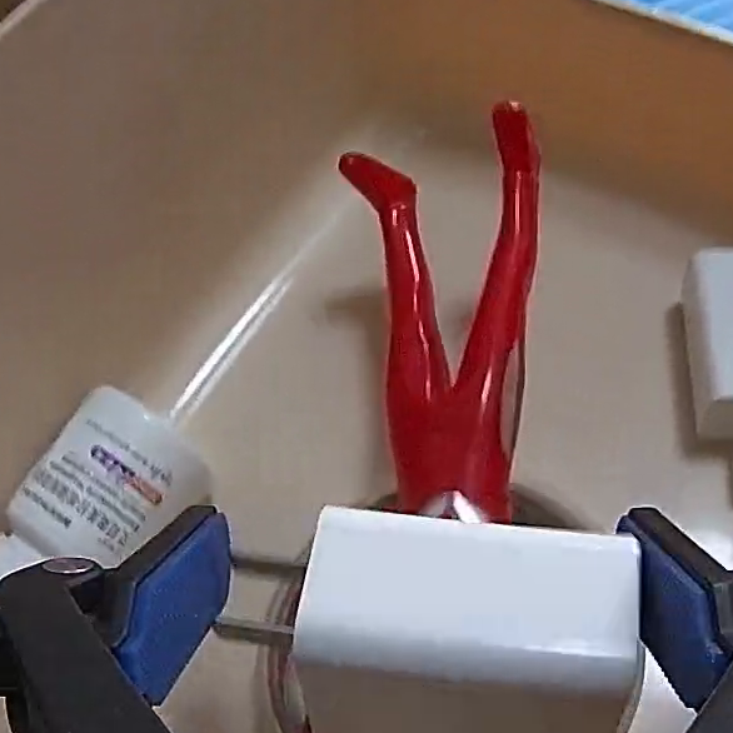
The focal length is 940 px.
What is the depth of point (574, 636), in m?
0.108
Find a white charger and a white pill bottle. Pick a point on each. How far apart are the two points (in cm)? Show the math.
White charger: at (462, 621), depth ≈ 11.0 cm
White pill bottle: at (99, 478), depth ≈ 20.7 cm
Gap in the image plane ≈ 8.2 cm
Depth gap = 20.7 − 11.0 = 9.7 cm
Total distance = √(gap in the image plane² + depth gap²) = √(8.2² + 9.7²) = 12.7 cm
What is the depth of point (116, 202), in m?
0.216
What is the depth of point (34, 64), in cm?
17.7
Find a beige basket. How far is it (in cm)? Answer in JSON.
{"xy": [65, 58], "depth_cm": 18.5}
